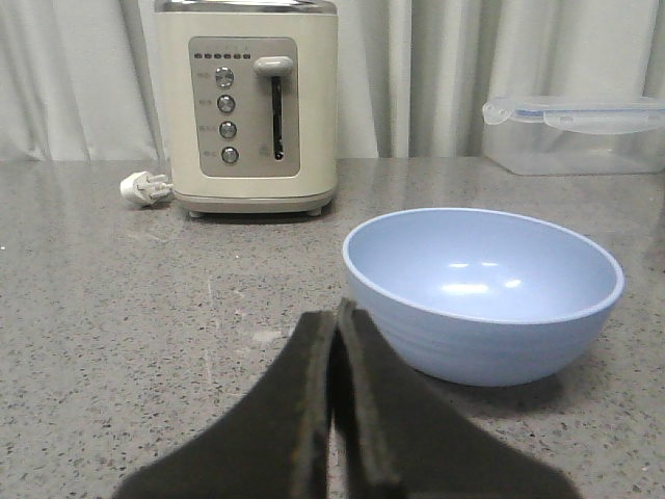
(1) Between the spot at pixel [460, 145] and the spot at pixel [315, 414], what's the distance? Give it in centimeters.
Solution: 68.3 cm or so.
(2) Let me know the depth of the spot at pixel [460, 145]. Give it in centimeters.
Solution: Close to 71.8 cm.
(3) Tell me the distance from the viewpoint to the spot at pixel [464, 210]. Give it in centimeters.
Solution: Looks like 32.0 cm.
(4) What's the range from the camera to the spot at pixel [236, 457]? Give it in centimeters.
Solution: 6.3 cm.
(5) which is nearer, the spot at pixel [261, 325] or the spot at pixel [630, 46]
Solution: Closer: the spot at pixel [261, 325]
